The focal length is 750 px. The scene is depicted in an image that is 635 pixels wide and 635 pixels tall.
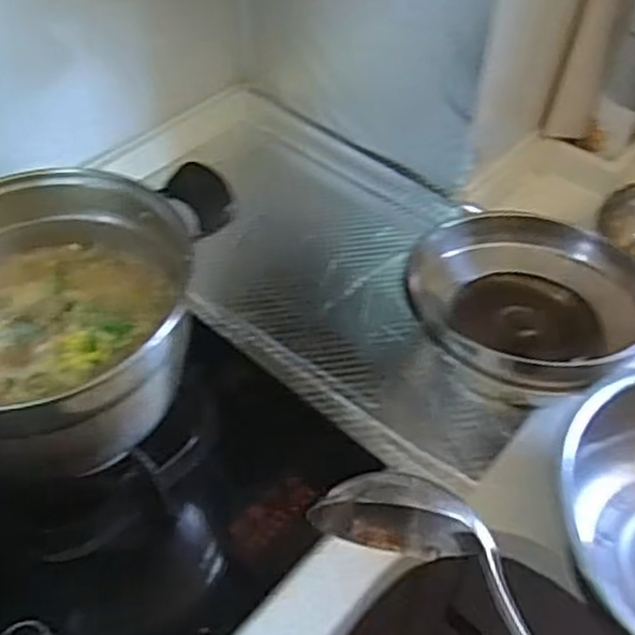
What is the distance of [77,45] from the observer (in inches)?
39.35

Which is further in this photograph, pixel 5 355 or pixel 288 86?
pixel 288 86

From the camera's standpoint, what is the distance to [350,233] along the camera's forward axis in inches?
44.49

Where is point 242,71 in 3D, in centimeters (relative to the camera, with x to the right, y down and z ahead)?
(-12.2, -40.2, 117.6)

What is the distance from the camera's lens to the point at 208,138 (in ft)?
4.00

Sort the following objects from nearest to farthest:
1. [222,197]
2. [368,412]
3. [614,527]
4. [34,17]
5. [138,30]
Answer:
[222,197], [614,527], [368,412], [34,17], [138,30]

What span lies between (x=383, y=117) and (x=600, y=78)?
311mm

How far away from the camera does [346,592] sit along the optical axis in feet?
2.34

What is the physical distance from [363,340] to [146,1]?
576 millimetres

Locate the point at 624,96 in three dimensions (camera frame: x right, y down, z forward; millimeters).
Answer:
(432, -314, 1044)

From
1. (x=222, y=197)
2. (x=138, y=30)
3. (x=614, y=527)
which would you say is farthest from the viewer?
(x=138, y=30)

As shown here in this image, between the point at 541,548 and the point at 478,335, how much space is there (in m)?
0.23

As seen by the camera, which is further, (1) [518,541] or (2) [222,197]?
(1) [518,541]

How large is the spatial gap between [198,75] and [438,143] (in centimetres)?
42.4

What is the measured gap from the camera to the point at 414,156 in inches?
40.64

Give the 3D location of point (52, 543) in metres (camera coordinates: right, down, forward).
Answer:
(-0.258, 0.215, 0.748)

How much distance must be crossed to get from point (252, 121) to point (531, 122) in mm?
438

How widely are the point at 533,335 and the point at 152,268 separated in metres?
0.42

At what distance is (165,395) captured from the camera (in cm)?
66.6

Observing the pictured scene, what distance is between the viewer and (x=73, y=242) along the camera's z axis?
74.6 centimetres

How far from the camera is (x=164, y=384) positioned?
0.65 metres

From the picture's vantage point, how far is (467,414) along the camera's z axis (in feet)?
2.84
